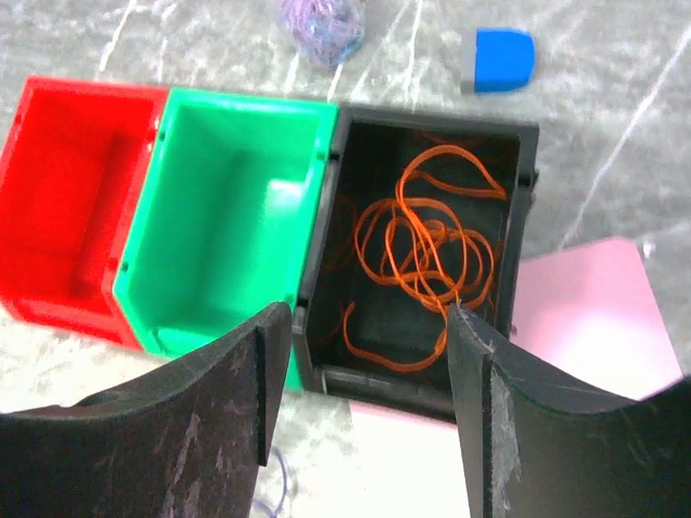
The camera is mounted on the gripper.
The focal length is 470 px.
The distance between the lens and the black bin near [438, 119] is 0.271 metres.
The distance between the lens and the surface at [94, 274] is 0.408 metres.
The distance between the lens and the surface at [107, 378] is 0.389 metres.
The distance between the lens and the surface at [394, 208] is 0.339 metres.
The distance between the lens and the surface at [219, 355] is 0.100 metres.
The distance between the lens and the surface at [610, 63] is 0.328 metres.
